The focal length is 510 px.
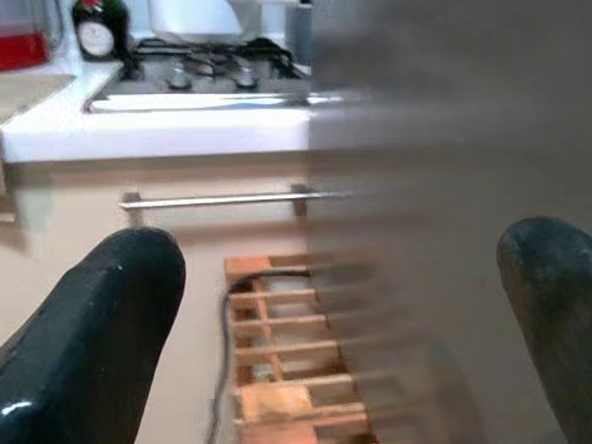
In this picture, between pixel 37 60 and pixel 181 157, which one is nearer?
pixel 181 157

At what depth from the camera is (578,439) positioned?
0.254 feet

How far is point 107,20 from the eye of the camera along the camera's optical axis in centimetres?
84.4

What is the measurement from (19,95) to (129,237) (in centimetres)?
60.4

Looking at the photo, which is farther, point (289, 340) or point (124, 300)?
point (289, 340)

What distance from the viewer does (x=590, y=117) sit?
0.135m

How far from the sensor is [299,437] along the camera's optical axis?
364 millimetres

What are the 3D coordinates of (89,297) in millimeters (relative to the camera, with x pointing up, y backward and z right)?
(-10, -70, -28)

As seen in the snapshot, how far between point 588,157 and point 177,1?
0.720m

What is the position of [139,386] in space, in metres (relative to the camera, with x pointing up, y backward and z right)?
(-0.026, -0.081, -0.025)

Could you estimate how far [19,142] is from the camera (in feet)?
1.584

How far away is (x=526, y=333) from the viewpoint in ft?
0.303

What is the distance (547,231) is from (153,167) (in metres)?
0.482

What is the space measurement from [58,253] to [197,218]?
0.154 meters

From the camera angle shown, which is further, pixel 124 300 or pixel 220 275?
pixel 220 275

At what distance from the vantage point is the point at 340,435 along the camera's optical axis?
1.218 ft

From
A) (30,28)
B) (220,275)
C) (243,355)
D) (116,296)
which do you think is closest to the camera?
(116,296)

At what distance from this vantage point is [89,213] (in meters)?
0.538

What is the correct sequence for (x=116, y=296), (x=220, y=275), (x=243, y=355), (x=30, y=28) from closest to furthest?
(x=116, y=296) → (x=243, y=355) → (x=220, y=275) → (x=30, y=28)

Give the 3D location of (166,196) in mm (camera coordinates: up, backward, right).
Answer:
(27, -546, -139)

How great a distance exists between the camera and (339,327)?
450 millimetres

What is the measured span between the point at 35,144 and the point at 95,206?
0.282 ft
